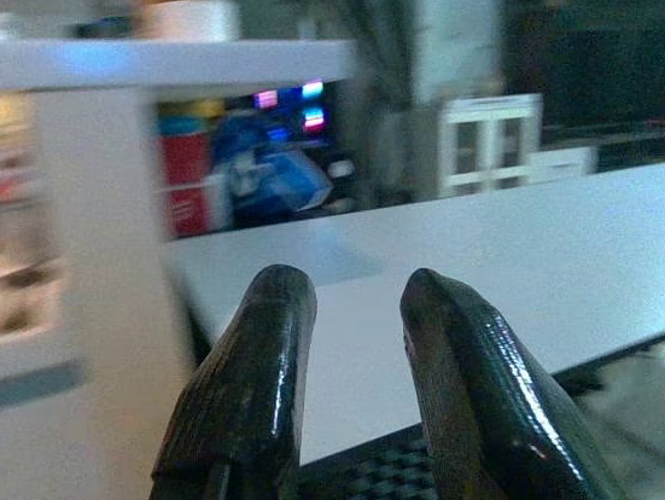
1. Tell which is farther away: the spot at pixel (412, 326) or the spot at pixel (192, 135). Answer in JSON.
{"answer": "spot at pixel (192, 135)"}
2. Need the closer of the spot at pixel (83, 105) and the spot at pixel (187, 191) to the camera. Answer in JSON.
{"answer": "spot at pixel (83, 105)"}
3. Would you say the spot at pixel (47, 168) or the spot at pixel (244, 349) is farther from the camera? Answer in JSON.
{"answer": "spot at pixel (47, 168)"}
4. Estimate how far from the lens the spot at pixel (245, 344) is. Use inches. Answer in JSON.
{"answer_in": 2.7}
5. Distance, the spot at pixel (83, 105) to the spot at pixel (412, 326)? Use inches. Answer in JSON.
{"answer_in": 15.3}
